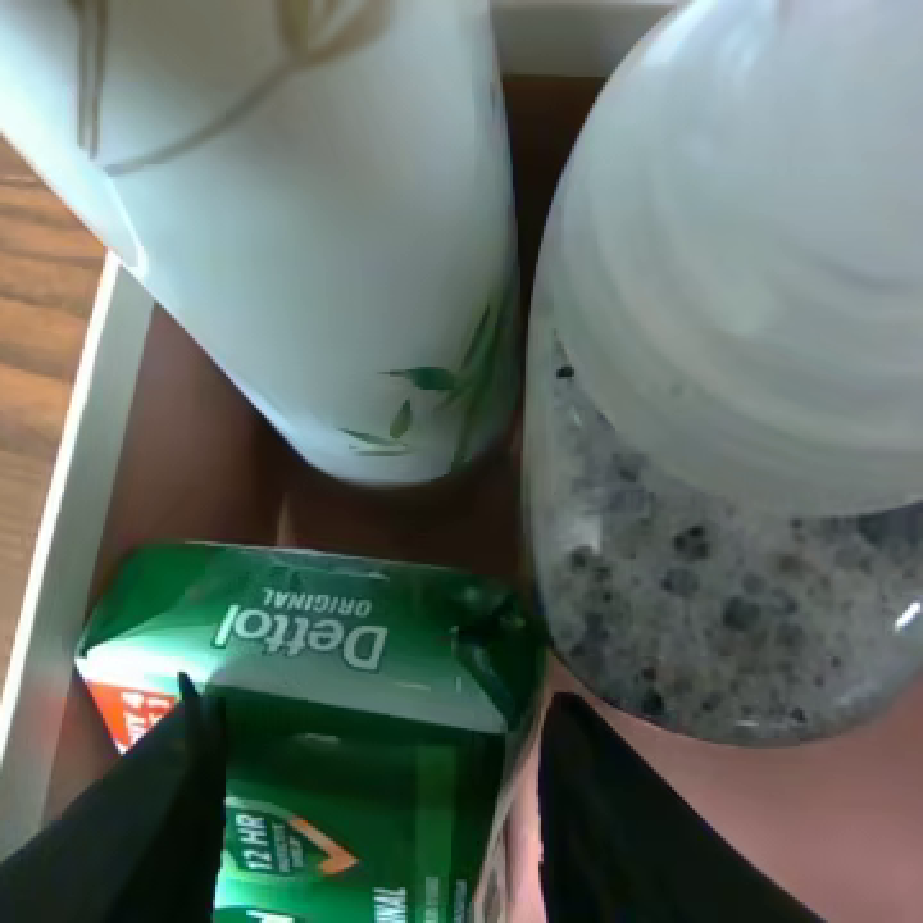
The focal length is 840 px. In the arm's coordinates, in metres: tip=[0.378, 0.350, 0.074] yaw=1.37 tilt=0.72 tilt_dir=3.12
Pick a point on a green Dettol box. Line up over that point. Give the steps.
Green Dettol box: pixel (314, 652)
Spot straight below the gripper: (380, 763)
Offset right in the picture ≈ -0.005 m
Offset up in the picture ≈ 0.011 m
Picture right, in the arm's axes = (cos(yaw), sin(yaw)) = (cos(1.37), sin(1.37)) = (0.199, 0.980)
Picture up, in the arm's axes = (-sin(yaw), cos(yaw)) = (-0.980, 0.199)
Move = offset right × picture right + offset up × picture up = -0.005 × (0.199, 0.980) + 0.011 × (-0.980, 0.199) = (-0.012, -0.003) m
Target = tip + move = (0.378, 0.350) + (-0.012, -0.003) = (0.366, 0.347) m
Distance to move = √((-0.012)² + (-0.003)²) = 0.012 m
Lined up already (within 0.02 m)? 0.012 < 0.02, so yes
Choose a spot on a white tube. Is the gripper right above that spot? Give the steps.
White tube: pixel (288, 178)
Spot straight below the gripper: (380, 763)
Offset right in the picture ≈ 0.002 m
Offset up in the picture ≈ 0.041 m
Picture right, in the arm's axes = (cos(yaw), sin(yaw)) = (cos(1.37), sin(1.37)) = (0.199, 0.980)
Picture up, in the arm's axes = (-sin(yaw), cos(yaw)) = (-0.980, 0.199)
Move = offset right × picture right + offset up × picture up = 0.002 × (0.199, 0.980) + 0.041 × (-0.980, 0.199) = (-0.040, 0.010) m
Target = tip + move = (0.378, 0.350) + (-0.040, 0.010) = (0.338, 0.360) m
Distance to move = √((-0.040)² + 0.010²) = 0.041 m
Lined up (within 0.02 m)? 0.041 ≥ 0.02, so no
